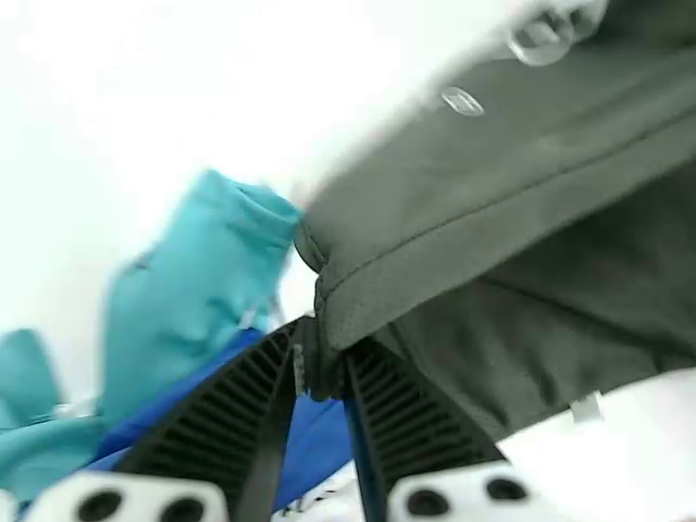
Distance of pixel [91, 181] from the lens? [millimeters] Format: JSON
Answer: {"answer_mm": 289}
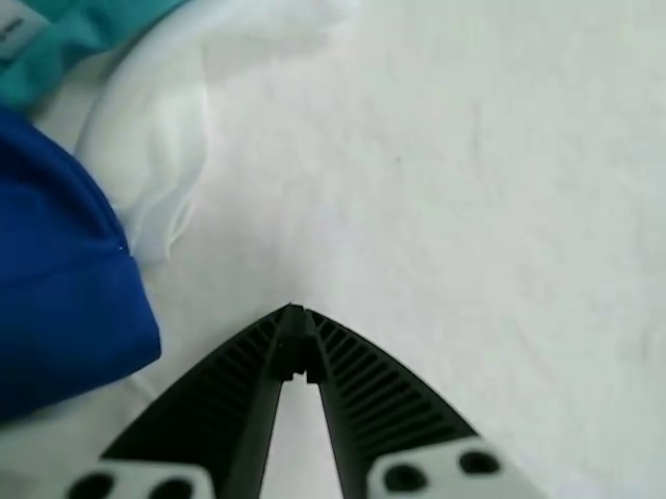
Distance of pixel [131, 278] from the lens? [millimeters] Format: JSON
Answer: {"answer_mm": 121}
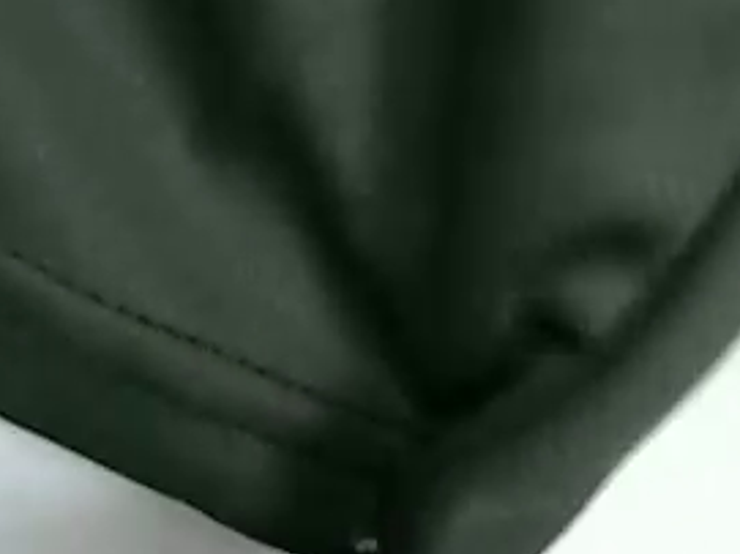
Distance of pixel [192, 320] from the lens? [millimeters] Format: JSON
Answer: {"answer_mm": 117}
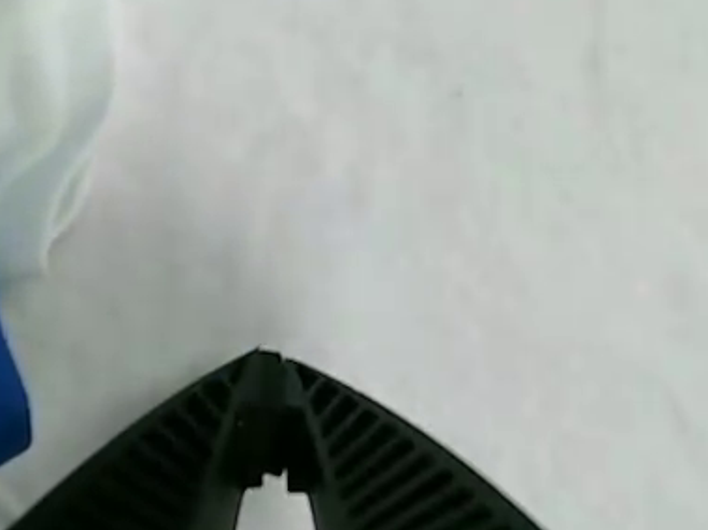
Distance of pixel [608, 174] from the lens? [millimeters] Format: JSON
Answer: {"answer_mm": 143}
